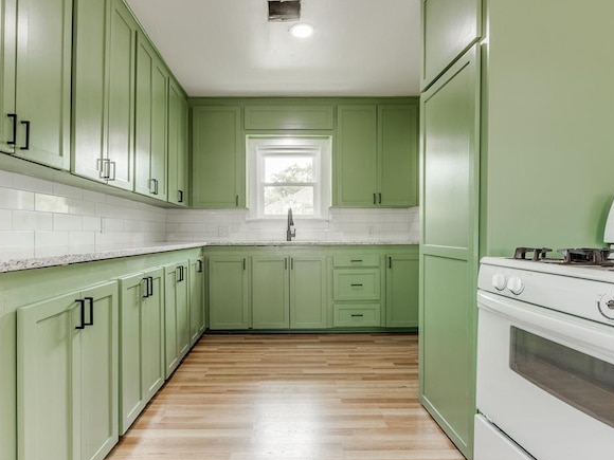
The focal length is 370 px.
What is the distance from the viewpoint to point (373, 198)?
3.94 metres

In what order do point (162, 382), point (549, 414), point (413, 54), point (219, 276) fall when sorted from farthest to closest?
point (219, 276)
point (413, 54)
point (162, 382)
point (549, 414)

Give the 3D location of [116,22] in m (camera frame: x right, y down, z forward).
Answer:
(-1.08, -1.18, 2.10)

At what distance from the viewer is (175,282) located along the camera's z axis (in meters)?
2.56

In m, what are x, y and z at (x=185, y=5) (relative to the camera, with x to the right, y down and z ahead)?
(-0.74, -1.37, 2.26)

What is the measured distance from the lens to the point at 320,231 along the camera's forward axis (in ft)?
13.5

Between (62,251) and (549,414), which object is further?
(62,251)

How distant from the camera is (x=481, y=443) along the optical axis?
1.42 m

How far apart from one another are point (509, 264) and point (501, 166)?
1.48ft

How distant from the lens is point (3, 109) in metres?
1.22

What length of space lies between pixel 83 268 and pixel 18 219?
66 centimetres

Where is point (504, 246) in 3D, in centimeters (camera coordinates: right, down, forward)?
(79, 7, 150)

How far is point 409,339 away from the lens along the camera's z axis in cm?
351

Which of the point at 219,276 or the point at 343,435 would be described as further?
the point at 219,276

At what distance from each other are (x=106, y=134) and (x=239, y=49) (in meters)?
1.31

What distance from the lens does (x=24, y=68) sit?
132 cm

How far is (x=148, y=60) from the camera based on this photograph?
2.63m

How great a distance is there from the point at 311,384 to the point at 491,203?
1.62 meters

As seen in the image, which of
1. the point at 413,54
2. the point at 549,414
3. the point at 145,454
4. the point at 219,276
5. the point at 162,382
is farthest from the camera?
the point at 219,276

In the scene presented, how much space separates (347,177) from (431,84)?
6.21ft

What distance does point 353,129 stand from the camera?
3.91 meters

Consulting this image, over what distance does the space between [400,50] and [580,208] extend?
6.23 feet

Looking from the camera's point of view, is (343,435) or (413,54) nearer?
(343,435)
